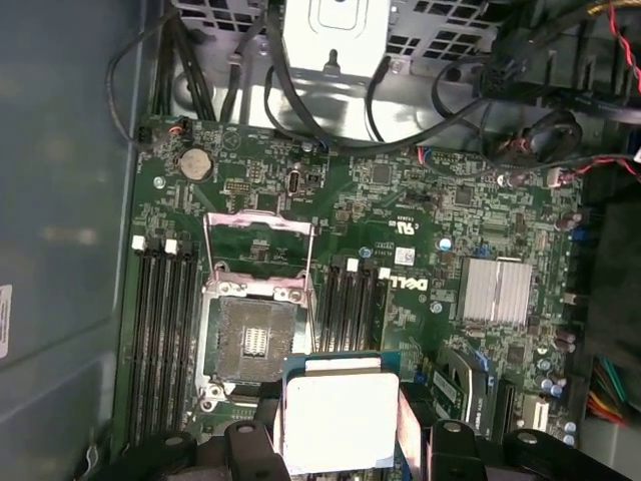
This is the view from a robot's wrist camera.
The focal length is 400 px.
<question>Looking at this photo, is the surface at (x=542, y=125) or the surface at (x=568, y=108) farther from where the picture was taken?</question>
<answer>I'd go with the surface at (x=542, y=125).</answer>
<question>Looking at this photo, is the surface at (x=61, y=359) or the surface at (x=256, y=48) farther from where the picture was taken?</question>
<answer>I'd go with the surface at (x=256, y=48).</answer>
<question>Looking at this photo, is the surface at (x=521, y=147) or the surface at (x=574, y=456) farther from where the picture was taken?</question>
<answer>I'd go with the surface at (x=521, y=147).</answer>
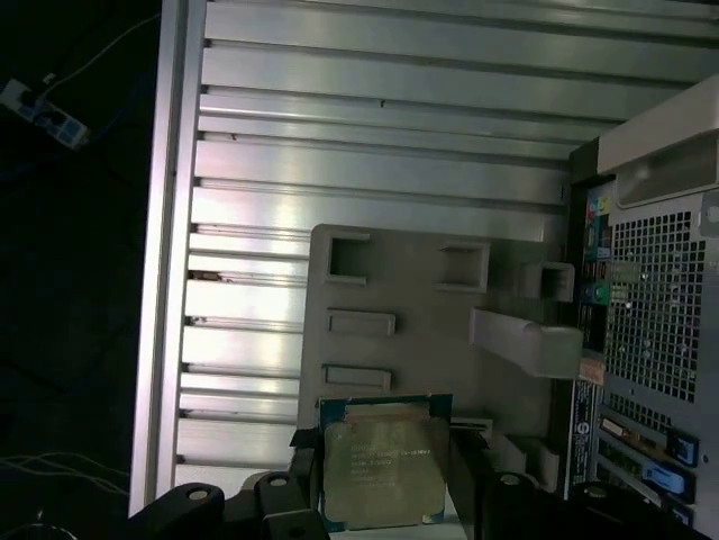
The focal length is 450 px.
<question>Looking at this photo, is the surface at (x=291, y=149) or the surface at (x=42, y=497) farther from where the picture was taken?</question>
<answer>I'd go with the surface at (x=42, y=497).</answer>
